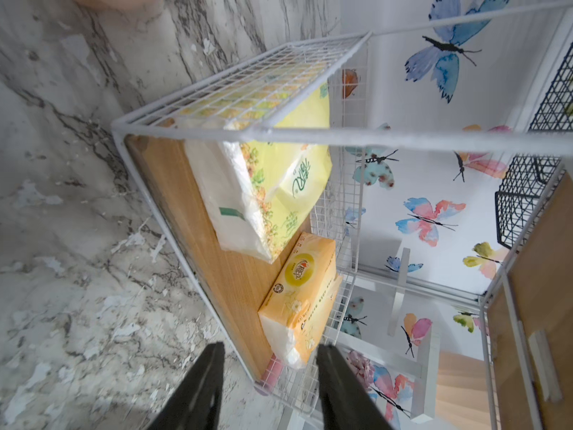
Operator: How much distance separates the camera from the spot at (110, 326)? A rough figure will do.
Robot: 13 cm
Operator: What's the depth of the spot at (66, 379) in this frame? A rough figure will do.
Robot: 11 cm
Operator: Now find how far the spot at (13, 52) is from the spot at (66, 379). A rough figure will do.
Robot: 13 cm
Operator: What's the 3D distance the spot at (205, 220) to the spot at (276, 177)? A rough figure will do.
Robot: 6 cm
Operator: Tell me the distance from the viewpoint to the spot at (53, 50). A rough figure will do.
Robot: 9 cm
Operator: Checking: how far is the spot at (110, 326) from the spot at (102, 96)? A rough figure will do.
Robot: 11 cm
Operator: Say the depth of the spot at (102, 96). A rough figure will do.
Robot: 11 cm
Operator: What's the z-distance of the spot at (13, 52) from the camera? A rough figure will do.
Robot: 8 cm
